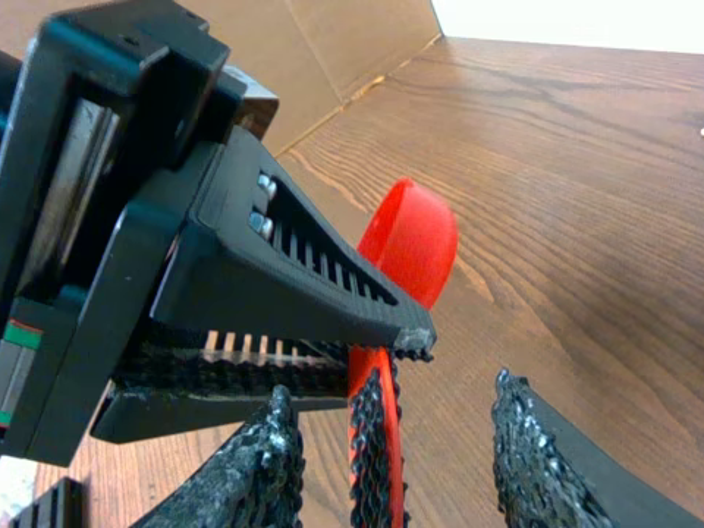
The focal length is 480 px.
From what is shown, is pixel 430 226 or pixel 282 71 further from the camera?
pixel 282 71

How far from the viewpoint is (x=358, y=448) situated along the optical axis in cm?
11.3

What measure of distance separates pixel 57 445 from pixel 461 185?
1.474 ft

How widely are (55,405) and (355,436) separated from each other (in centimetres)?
6.4

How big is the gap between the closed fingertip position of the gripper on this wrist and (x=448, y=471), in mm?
232

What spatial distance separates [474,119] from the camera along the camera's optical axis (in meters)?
0.576

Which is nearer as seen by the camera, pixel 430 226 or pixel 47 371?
pixel 47 371

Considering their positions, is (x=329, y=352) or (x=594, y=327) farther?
(x=594, y=327)

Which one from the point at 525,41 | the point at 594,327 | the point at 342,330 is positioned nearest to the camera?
the point at 342,330

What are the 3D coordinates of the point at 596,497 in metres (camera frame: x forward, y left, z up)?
(0.058, -0.031, -0.030)

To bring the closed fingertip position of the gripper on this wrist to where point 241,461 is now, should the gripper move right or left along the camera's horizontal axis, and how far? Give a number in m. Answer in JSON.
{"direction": "left", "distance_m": 0.023}

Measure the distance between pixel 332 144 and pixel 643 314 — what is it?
0.517 meters

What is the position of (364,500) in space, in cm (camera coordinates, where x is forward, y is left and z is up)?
(10.2, -0.3, -5.1)

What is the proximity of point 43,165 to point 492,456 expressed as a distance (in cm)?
28.9

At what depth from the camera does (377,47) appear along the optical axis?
2.549 feet

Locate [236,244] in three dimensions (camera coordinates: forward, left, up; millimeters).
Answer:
(88, 21, 4)

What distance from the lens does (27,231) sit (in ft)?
0.258

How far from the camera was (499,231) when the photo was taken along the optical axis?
422mm

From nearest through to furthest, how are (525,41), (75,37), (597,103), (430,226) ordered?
1. (75,37)
2. (430,226)
3. (597,103)
4. (525,41)

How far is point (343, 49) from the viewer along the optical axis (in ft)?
2.483

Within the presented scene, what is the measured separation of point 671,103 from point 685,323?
254 mm

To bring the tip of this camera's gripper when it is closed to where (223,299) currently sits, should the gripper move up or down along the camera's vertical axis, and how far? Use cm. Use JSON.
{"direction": "up", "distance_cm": 2.7}

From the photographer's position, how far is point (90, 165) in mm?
78

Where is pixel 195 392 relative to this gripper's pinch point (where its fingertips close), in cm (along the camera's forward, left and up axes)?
(1.5, 4.1, 0.5)

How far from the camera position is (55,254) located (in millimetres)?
84

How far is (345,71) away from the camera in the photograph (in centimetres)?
77.1

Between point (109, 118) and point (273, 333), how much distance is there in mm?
51
